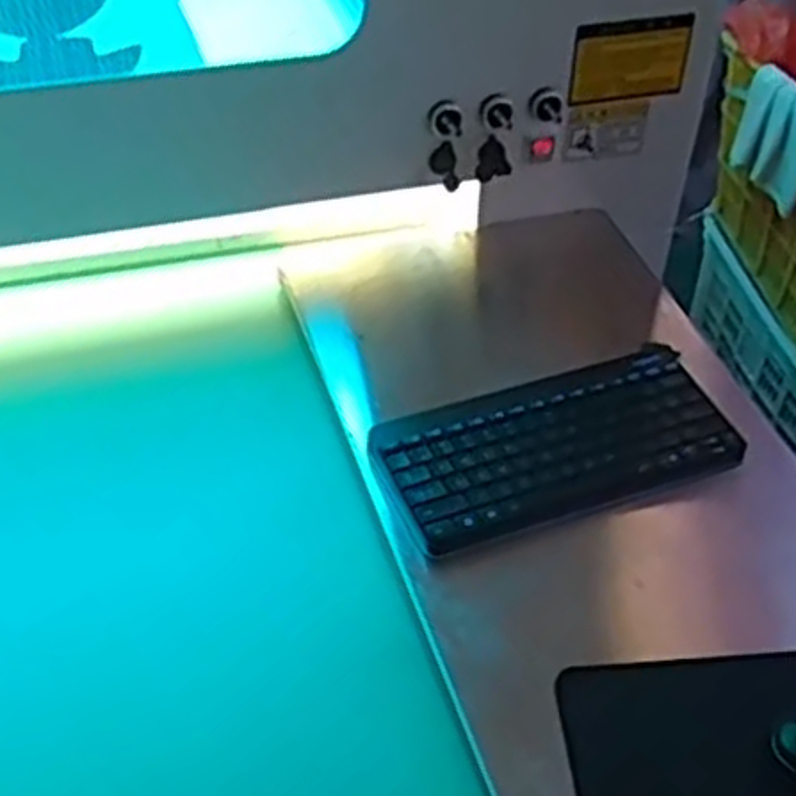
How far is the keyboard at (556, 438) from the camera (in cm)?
88.2
